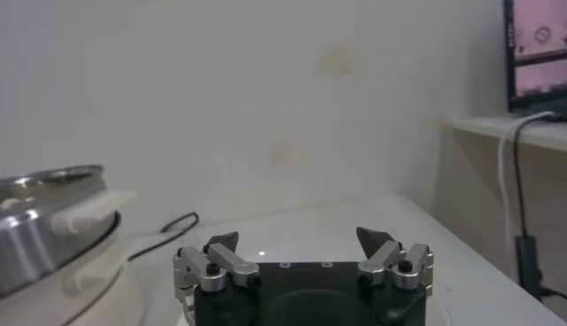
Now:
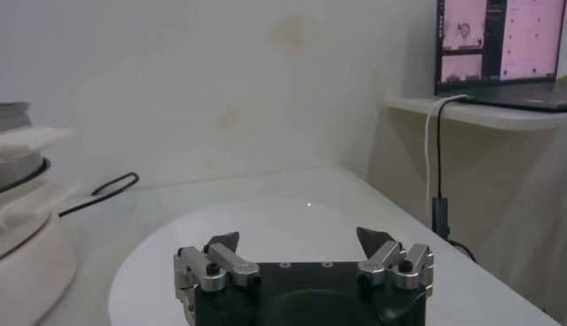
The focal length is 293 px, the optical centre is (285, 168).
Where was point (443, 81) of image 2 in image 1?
[519, 95]
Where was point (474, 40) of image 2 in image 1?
[558, 43]
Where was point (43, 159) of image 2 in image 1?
[115, 215]
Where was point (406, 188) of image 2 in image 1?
[482, 215]
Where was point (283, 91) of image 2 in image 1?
[334, 123]
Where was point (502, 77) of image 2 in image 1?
out of view
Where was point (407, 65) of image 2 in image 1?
[471, 81]
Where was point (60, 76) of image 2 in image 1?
[133, 129]
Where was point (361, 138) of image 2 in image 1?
[424, 164]
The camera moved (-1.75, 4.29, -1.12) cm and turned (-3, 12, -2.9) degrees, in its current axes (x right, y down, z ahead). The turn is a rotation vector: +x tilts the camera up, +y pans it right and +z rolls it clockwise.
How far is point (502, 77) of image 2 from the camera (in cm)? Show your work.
Match in image 1: out of view, so can't triangulate
Depth by eye ≈ 68.3 cm
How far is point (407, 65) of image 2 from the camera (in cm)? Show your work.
Match in image 1: (471, 81)
Lens distortion: small
With the camera's turn undone = (471, 81) rotated by (3, -12, 2.9) degrees = (400, 81)
Parallax in y = 81 - 65 = 16 px
Pixels from centre = 81 - 168 = -87 px
Depth = (focal length * move down - pixels from centre * move ahead) / parallax = (293 * 4.29 - (-87) * (-1.12)) / 16 = (1256.97 - 97.44) / 16 = 1159.53 / 16 = 72.5 cm
